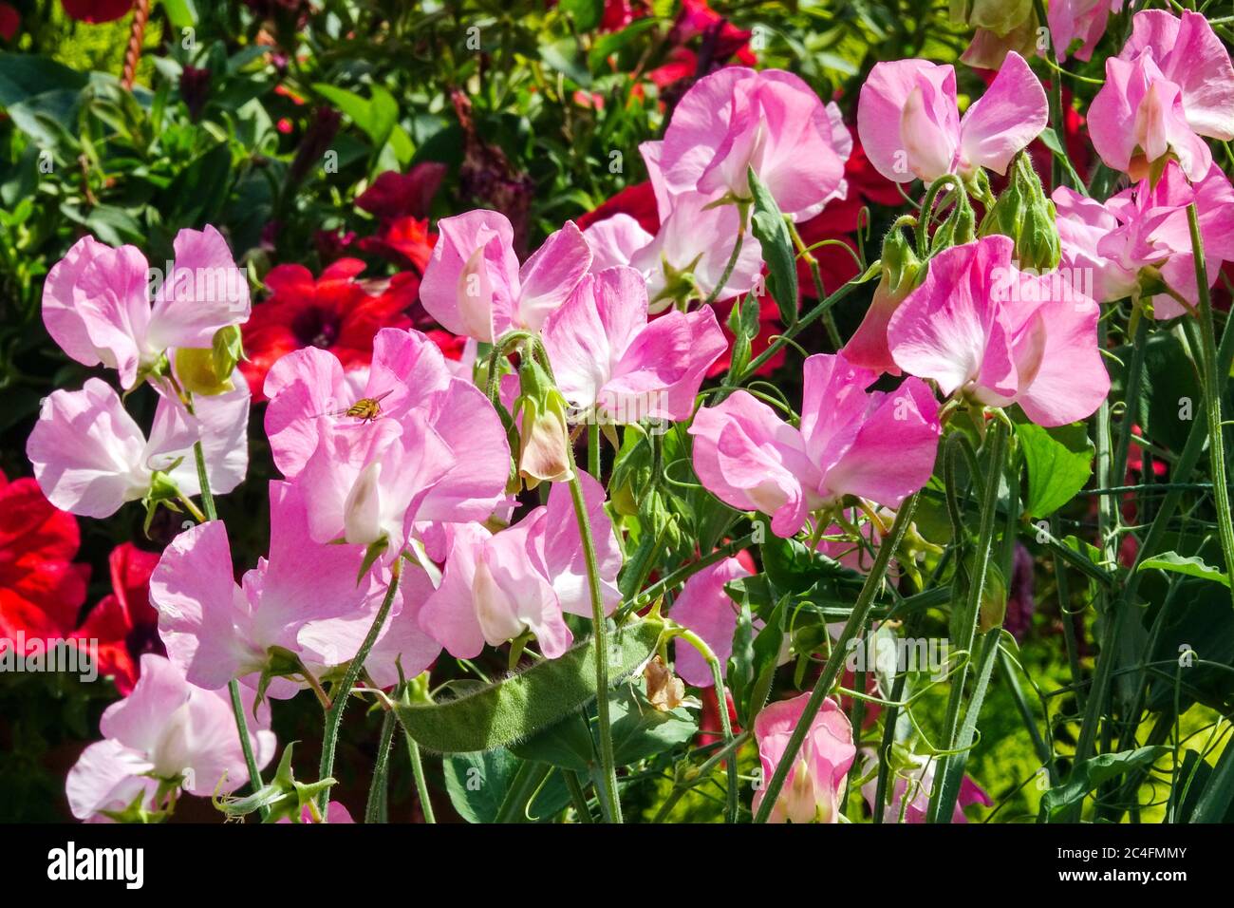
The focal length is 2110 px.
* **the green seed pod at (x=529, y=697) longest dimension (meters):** 0.05
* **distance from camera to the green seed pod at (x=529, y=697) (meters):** 0.42
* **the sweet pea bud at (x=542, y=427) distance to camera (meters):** 0.41
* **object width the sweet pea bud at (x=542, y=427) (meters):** 0.01
